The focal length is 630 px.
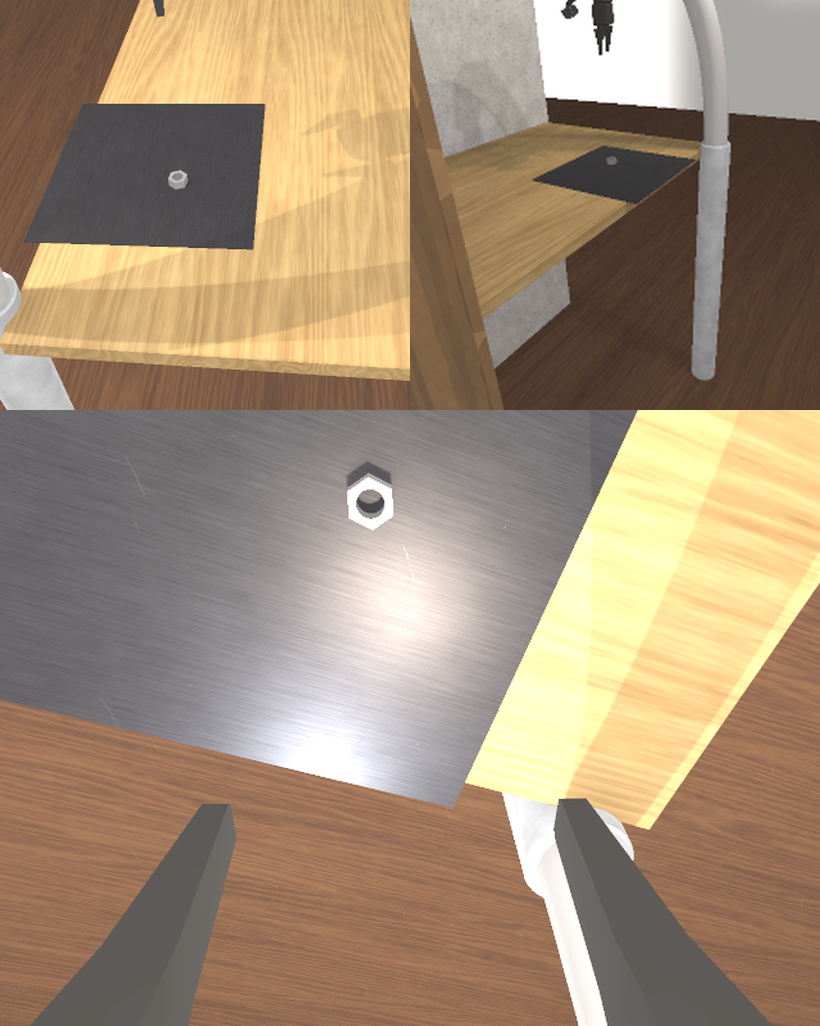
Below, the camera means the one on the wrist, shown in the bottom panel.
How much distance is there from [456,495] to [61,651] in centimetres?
27.7

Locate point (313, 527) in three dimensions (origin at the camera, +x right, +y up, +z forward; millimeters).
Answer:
(-59, 115, 381)

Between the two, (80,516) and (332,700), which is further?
(332,700)

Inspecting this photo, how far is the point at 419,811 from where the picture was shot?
1691 mm

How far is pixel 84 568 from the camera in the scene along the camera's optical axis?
389 millimetres

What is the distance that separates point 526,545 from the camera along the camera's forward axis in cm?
39.2

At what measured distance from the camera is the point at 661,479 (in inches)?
14.78

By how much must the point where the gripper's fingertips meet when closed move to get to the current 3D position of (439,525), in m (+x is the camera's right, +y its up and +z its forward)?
(0.020, 0.136, 0.266)

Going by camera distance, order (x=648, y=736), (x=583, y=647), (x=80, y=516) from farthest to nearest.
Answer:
(x=648, y=736), (x=583, y=647), (x=80, y=516)

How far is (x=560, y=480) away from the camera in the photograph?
37.3cm

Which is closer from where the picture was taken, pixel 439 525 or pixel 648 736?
pixel 439 525

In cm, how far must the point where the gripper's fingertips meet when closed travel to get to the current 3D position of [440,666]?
32.1

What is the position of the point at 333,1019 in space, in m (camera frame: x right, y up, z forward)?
(-0.261, -1.027, 2.146)

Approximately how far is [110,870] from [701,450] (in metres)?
1.810

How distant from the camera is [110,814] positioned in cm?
165.5

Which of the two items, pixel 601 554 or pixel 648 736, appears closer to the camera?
pixel 601 554

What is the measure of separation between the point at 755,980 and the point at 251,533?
237.6cm

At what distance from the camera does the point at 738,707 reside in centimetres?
155.7

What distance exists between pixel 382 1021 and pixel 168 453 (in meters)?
2.167

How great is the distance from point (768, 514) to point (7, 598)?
478mm

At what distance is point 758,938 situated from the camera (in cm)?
201.3

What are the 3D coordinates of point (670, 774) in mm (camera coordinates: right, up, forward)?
(204, -44, 490)

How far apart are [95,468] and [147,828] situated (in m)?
1.492

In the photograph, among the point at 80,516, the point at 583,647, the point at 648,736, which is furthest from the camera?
the point at 648,736

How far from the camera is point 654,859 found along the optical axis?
1.816m

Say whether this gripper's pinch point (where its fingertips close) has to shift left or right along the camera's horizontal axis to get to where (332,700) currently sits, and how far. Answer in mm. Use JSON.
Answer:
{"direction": "left", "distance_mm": 52}
